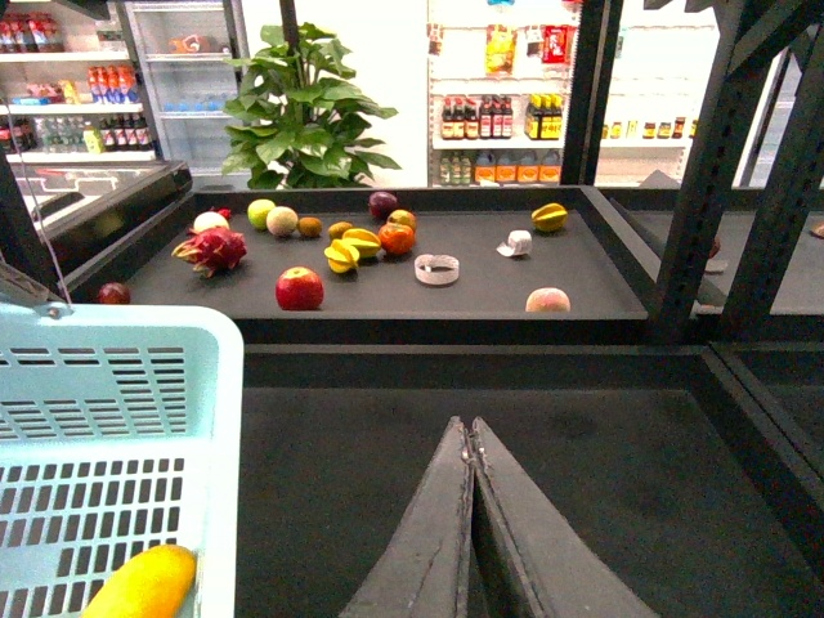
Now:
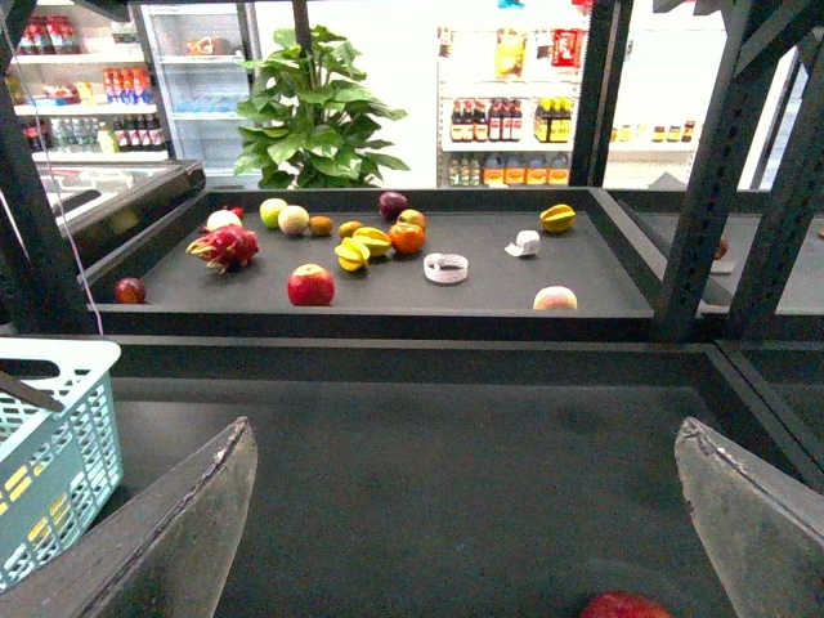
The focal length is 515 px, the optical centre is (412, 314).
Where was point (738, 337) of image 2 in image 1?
[732, 339]
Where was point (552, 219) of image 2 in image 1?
[544, 218]
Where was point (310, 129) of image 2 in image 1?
[299, 128]
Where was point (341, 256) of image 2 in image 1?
[331, 258]
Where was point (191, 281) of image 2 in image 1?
[177, 285]
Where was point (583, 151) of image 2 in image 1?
[575, 148]
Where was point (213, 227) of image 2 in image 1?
[199, 229]
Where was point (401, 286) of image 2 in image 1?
[391, 288]
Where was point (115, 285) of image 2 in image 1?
[98, 290]
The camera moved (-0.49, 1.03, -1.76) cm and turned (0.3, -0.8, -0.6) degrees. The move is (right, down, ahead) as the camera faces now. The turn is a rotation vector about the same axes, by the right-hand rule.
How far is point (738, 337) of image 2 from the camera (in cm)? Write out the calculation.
Same point in image 1: (732, 339)
Lens distortion: small
With the camera's turn undone = (732, 339) rotated by (-0.3, 0.8, 0.6) degrees = (742, 345)
Shift in y = 345 - 337 = 8 px, too small to triangulate
Depth ≈ 82.6 cm
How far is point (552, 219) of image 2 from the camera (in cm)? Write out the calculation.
Same point in image 1: (544, 218)
Lens distortion: small
With the camera's turn undone = (544, 218) rotated by (-0.3, 0.8, 0.6) degrees = (553, 222)
Shift in y = 222 - 219 = 3 px, too small to triangulate
Depth ≈ 131.9 cm
